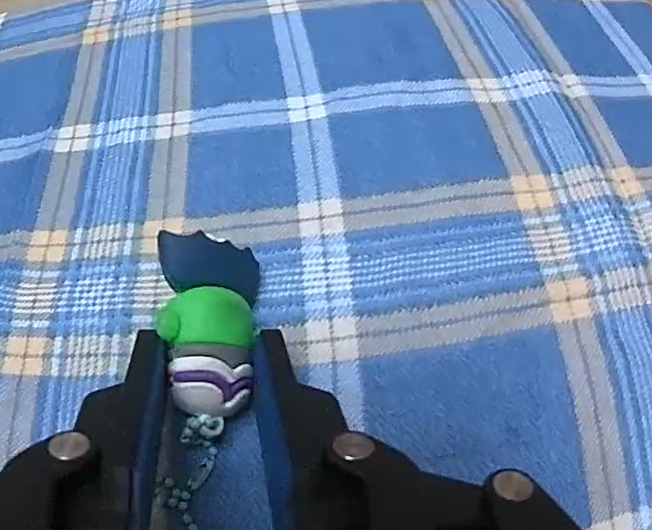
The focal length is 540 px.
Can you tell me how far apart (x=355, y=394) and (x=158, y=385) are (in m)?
0.050

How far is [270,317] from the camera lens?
140 millimetres

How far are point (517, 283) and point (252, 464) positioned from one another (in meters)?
0.085

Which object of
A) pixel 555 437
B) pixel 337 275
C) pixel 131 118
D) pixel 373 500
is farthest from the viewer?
pixel 131 118

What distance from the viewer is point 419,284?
0.144 metres

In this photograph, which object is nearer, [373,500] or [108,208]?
[373,500]

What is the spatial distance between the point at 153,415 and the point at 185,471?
3.6 cm

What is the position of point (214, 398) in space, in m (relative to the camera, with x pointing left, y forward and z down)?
(0.023, 0.113, 0.030)

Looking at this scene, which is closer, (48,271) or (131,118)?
(48,271)

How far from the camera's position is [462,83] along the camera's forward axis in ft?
0.605

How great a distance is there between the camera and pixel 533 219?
0.154 m

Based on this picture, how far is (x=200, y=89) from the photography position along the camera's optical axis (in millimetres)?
186

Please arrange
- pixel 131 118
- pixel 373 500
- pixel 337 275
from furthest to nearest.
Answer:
pixel 131 118 → pixel 337 275 → pixel 373 500

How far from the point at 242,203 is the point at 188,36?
3.68 inches

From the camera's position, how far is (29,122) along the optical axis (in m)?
0.181

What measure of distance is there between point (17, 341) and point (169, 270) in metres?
0.055

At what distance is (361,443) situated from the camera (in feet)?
0.278

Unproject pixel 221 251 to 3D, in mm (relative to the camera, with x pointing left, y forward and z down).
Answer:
(26, 131, -3)

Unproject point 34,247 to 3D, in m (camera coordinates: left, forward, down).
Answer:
(0.092, 0.151, -0.004)

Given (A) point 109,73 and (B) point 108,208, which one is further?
(A) point 109,73

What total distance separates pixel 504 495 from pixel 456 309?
70 millimetres

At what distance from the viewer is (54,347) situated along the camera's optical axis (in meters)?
0.135

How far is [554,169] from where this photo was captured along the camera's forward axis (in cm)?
16.4
